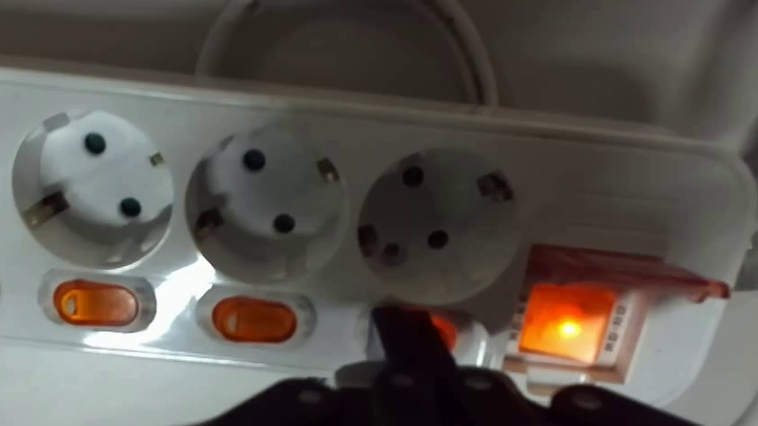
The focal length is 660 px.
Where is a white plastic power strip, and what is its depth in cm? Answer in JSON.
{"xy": [620, 189], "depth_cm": 15.8}
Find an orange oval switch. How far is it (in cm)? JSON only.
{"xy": [250, 320], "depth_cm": 17.4}
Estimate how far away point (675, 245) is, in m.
0.162
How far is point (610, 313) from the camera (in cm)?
17.1
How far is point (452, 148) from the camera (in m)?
0.159
